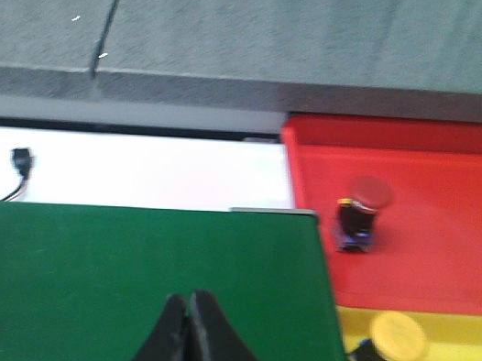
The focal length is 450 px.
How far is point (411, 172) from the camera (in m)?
0.530
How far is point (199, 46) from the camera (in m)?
0.521
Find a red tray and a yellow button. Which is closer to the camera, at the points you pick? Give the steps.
Red tray: pixel (421, 266), depth ≈ 44.3 cm
Yellow button: pixel (399, 338), depth ≈ 31.6 cm
Compare the depths: 31.6 < 44.3
Closer to the camera: yellow button
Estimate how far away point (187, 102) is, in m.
0.512
